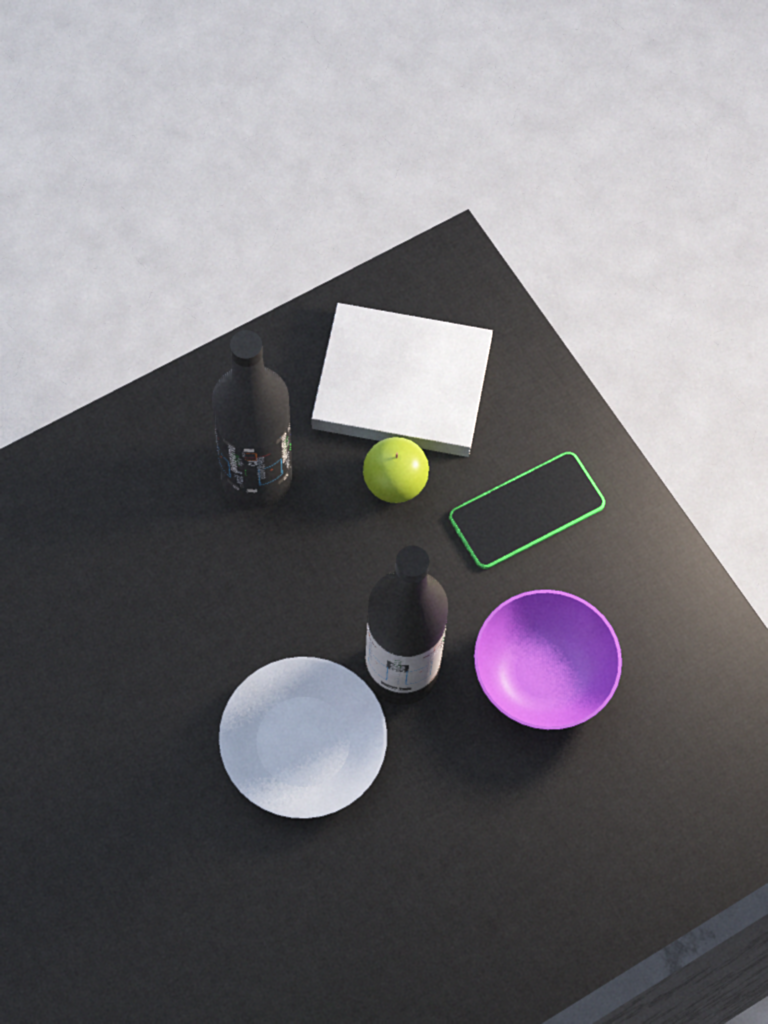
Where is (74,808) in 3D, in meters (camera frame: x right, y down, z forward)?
(-0.309, 0.296, 2.059)

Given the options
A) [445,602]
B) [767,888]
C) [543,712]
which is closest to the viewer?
[767,888]

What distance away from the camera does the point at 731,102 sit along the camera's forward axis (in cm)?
336.4

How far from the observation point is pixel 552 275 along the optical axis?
3.228 metres

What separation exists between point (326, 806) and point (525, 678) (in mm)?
247

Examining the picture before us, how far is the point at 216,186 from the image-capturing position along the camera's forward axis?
3.278 metres

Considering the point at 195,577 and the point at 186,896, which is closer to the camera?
the point at 186,896

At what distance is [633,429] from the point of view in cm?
312.6

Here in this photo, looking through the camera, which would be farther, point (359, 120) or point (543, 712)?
point (359, 120)

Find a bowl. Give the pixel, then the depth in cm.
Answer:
(548,659), 212.8 cm

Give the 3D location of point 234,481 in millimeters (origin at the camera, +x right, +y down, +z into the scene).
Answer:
(-155, -32, 2141)

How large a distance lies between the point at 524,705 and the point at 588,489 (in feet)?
0.830

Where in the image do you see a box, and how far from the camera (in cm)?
[402, 379], 222.7 cm

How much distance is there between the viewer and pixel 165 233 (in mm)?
3242

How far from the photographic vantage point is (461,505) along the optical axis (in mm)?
2191

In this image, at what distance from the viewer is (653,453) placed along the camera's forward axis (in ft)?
10.207

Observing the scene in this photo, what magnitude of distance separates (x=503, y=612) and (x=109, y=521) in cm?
42.9

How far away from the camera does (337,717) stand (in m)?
2.098

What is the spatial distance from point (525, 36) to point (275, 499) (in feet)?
4.876
